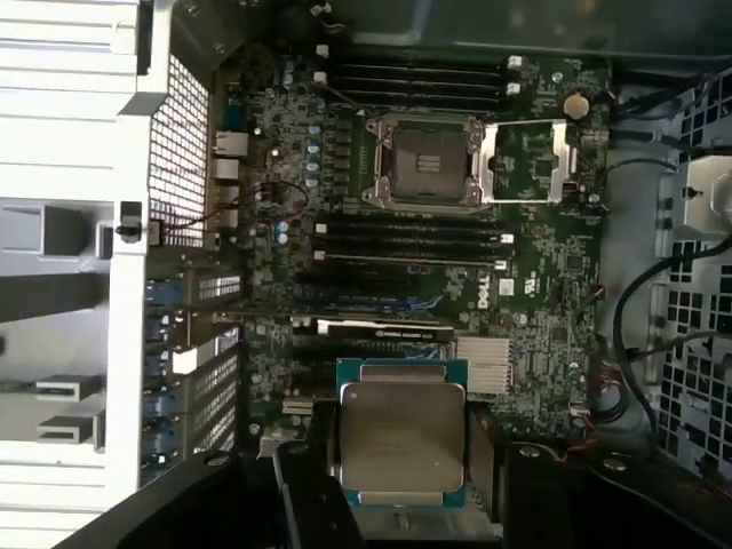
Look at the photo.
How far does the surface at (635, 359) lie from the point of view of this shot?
36.4 centimetres
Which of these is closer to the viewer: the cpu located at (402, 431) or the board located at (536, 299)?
the cpu
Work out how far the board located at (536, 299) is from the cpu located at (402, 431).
24.8 centimetres
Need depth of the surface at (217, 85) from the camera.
32.9 centimetres
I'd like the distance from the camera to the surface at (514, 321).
36.6 centimetres
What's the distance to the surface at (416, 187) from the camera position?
35.9 centimetres
